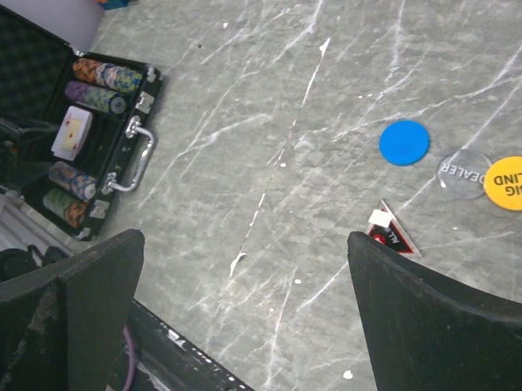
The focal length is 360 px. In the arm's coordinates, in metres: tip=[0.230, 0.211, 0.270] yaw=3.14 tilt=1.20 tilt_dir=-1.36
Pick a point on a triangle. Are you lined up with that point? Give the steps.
Triangle: pixel (391, 235)
Where the gripper would land if lowered straight down: (372, 270)
Error right in the image ≈ 0.022 m
Error up in the image ≈ 0.035 m
Image right, in the arm's axes = (cos(yaw), sin(yaw)) = (cos(3.14), sin(3.14)) = (-1.000, 0.002)
Image up, in the arm's axes = (-sin(yaw), cos(yaw)) = (-0.002, -1.000)
Move = error right × image right + error up × image up = 0.022 × (-1.000, 0.002) + 0.035 × (-0.002, -1.000) = (-0.022, -0.035) m
Goal = tip + move = (0.230, 0.211) + (-0.022, -0.035) = (0.208, 0.176) m
Length of the move = √((-0.022)² + (-0.035)²) = 0.041 m
Lined up (within 0.02 m)? 0.041 ≥ 0.02, so no
